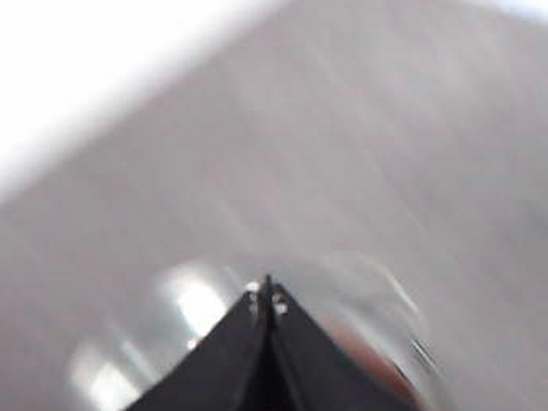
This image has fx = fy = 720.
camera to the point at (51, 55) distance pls 854 millimetres
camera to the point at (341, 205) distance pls 753 millimetres
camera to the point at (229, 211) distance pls 756 millimetres
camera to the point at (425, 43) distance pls 938 millimetres
